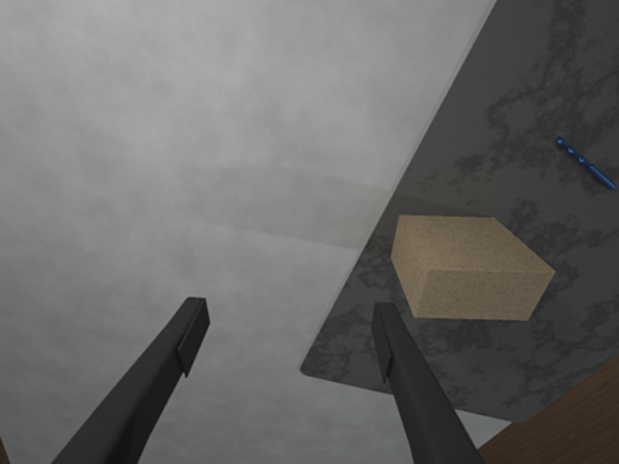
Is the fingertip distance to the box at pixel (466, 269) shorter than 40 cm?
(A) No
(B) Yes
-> (B)
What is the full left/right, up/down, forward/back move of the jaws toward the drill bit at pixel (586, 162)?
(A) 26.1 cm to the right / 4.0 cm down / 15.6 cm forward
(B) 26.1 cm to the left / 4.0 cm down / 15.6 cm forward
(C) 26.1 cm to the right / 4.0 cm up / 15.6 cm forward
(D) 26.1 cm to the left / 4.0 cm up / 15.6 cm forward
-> (C)
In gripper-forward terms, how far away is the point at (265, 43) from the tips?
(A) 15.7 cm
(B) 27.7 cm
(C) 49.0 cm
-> (A)
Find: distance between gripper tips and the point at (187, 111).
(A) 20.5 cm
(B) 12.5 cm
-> (A)
